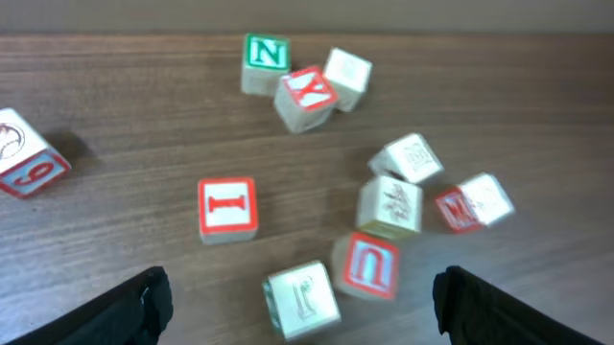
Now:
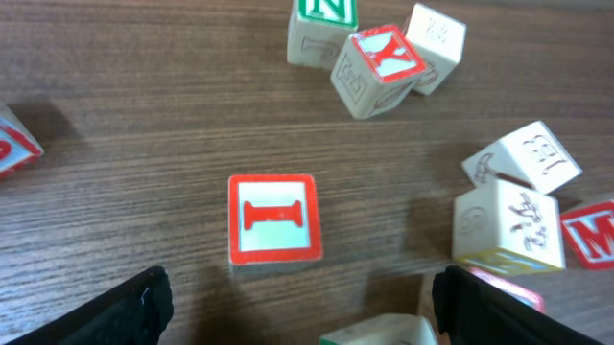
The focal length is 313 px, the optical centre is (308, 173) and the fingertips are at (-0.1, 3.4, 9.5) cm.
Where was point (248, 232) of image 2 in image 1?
[211, 215]
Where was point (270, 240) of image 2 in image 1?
[225, 219]
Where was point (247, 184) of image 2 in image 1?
[210, 185]
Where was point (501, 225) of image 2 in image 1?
[379, 206]
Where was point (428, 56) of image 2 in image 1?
[341, 88]
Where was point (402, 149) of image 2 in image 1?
[325, 154]
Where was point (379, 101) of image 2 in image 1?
[307, 121]
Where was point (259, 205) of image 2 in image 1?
[218, 198]
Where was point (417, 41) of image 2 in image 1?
[333, 78]
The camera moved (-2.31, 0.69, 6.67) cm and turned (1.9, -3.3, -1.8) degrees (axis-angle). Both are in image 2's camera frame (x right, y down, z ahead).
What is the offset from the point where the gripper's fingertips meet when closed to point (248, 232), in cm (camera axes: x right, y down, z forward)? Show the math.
Match in image 1: (211, 215)
Lens distortion: small
Without the rotation = (211, 215) rotated by (-1.9, 3.3, 1.8) degrees = (229, 222)
Shift in x = 229 - 248 = -19 px
Pixels from centre = 229 - 308 = -79 px
Depth = (focal length * move right - pixels from centre * move ahead) / shift = (313 * (-2.31) - (-79) * 6.67) / (-19) = (-723.03 - (-526.93)) / (-19) = -196.1 / (-19) = 10.3 cm
Right of the camera = (x - centre x) * depth / focal length = (248 - 308) * 10.3 / 313 = -2.0 cm
Down from the camera = (y - centre y) * depth / focal length = (232 - 173) * 10.3 / 313 = 1.9 cm
From the fingertips = (right, down, depth) - fingertips = (-2.0, 1.9, 10.3) - (-0.1, 3.4, 9.5) = (-1.9, -1.5, 0.8) cm
Between the fingers? maybe
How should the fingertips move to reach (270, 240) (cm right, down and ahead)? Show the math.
Match in image 1: (225, 219)
Lens distortion: small
Without the rotation = (225, 219) rotated by (-1.9, 3.3, 1.8) degrees = (242, 227)
Shift in x = 242 - 270 = -28 px
Pixels from centre = 242 - 308 = -66 px
Depth = (focal length * move right - pixels from centre * move ahead) / shift = (313 * (-2.31) - (-66) * 6.67) / (-28) = (-723.03 - (-440.22)) / (-28) = -282.81 / (-28) = 10.1 cm
Right of the camera = (x - centre x) * depth / focal length = (270 - 308) * 10.1 / 313 = -1.2 cm
Down from the camera = (y - centre y) * depth / focal length = (240 - 173) * 10.1 / 313 = 2.2 cm
From the fingertips = (right, down, depth) - fingertips = (-1.2, 2.2, 10.1) - (-0.1, 3.4, 9.5) = (-1.1, -1.2, 0.6) cm
Between the fingers? maybe
